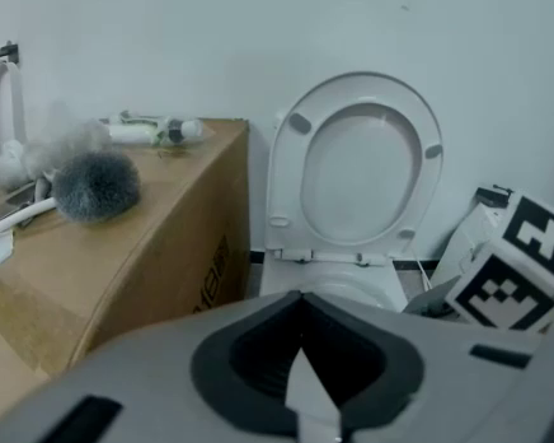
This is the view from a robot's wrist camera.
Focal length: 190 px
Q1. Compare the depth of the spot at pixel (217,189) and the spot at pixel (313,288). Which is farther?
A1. the spot at pixel (313,288)

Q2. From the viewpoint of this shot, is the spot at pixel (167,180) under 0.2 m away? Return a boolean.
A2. false

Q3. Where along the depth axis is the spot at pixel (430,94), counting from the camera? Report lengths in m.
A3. 0.37 m

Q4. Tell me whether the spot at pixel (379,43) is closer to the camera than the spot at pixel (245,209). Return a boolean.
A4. true

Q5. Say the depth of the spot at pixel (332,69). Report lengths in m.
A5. 0.39 m

